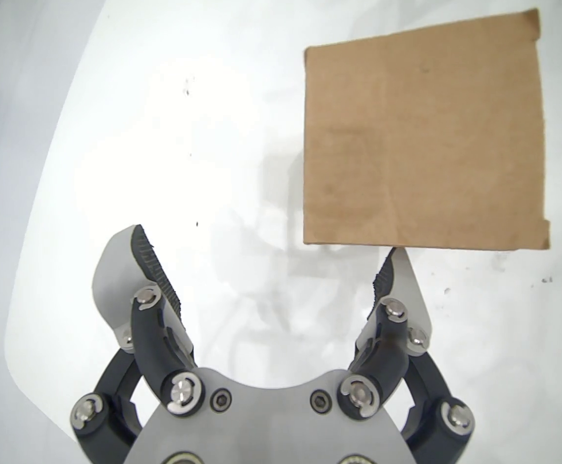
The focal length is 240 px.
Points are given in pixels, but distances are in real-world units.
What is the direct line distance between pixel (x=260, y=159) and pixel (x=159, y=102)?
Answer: 4.3 inches
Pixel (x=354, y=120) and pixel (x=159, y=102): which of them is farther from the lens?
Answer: pixel (x=159, y=102)
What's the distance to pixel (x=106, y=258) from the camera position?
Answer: 3.1 inches
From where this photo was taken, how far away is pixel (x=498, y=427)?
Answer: 6.1 inches
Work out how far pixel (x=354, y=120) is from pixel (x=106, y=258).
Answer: 4.2 inches
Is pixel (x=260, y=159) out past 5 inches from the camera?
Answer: yes
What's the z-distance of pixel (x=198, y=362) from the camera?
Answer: 7.7 inches
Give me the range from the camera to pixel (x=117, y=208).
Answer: 8.2 inches
